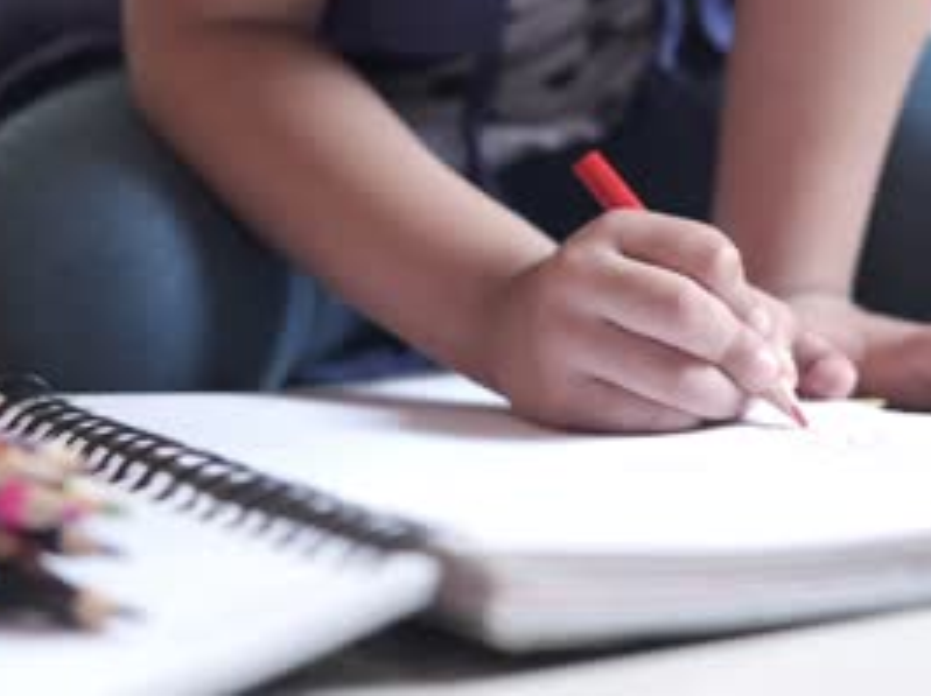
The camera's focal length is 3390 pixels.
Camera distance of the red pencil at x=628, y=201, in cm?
Around 82.8 centimeters.
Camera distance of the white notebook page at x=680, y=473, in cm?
Around 73.9 centimeters.
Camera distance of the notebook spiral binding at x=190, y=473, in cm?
Around 72.4 centimeters.
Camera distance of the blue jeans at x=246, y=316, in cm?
Around 97.0 centimeters.
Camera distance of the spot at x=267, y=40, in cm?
Around 93.4 centimeters.
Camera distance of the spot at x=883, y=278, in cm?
Around 105.8 centimeters.
